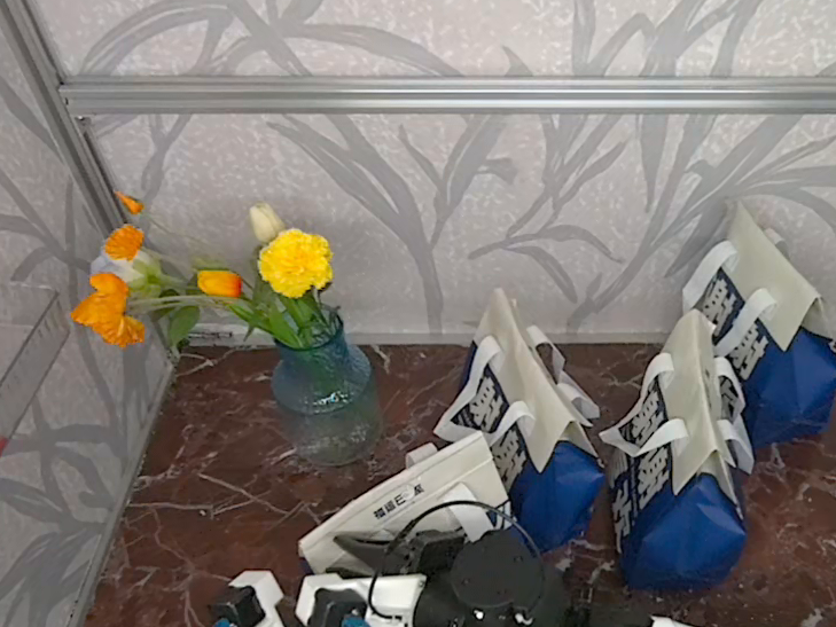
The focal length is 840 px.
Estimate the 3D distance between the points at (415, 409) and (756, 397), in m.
0.45
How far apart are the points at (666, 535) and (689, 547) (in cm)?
3.6
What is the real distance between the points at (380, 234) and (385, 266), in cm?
5.7
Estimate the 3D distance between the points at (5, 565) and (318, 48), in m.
0.66
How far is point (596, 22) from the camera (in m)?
0.92
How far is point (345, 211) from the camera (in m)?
1.11
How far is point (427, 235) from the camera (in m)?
1.14
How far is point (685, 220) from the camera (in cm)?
112.9
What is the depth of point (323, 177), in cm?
106.9
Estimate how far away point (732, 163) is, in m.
1.07
